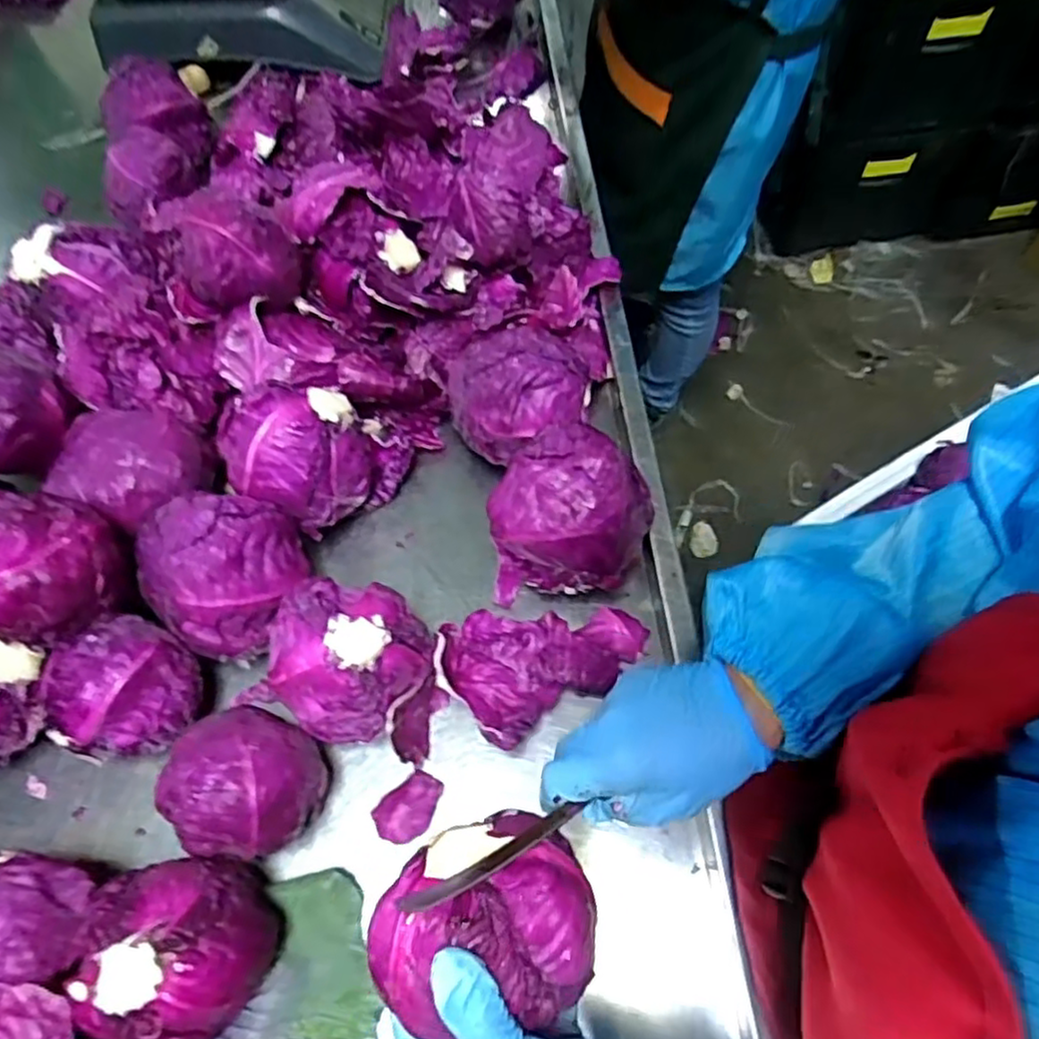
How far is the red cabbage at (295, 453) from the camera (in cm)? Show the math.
Edge pixels: (217, 450), (374, 450)
Physical size ≈ 12.8 cm
Size in pixels = 374 - 217 = 157 px
Focal length ≈ 700 px
Distance = focal length * physical size / size in pixels = 700 * 12.8 / 157 = 57.1 cm
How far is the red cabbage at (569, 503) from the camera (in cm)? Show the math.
Edge pixels: (572, 424), (572, 596)
Physical size ≈ 13.8 cm
Size in pixels = 596 - 424 = 172 px
Distance = focal length * physical size / size in pixels = 700 * 13.8 / 172 = 56.2 cm
